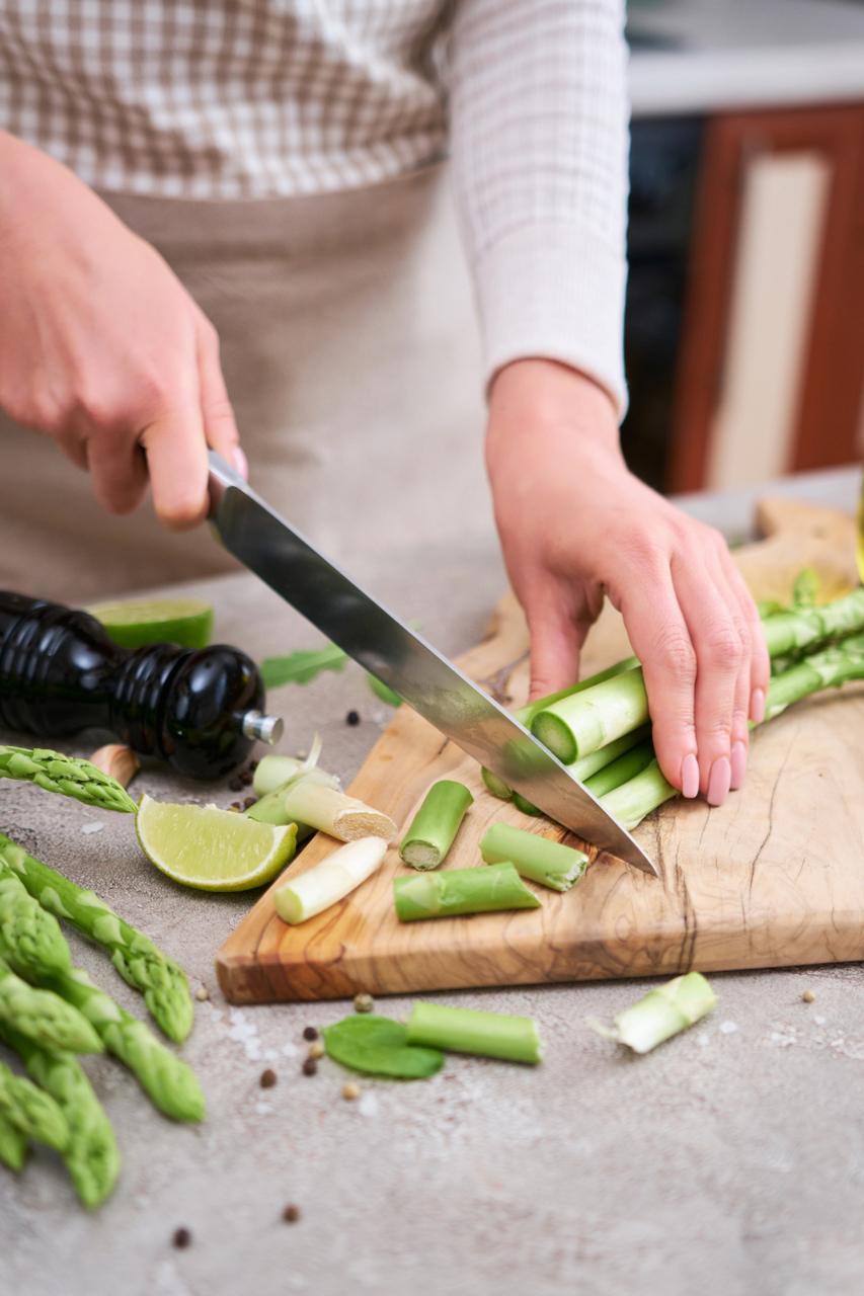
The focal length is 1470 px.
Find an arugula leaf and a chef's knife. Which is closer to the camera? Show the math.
Arugula leaf: at (380, 1047), depth ≈ 43.4 cm
Chef's knife: at (405, 661), depth ≈ 52.9 cm
Compare the depths: 43.4 < 52.9
Closer to the camera: arugula leaf
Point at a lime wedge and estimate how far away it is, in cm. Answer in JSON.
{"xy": [212, 845], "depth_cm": 49.0}
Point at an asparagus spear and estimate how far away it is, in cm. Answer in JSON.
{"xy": [134, 1046], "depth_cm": 41.7}
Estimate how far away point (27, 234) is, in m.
0.540
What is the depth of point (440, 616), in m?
0.703
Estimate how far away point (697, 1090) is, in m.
0.426
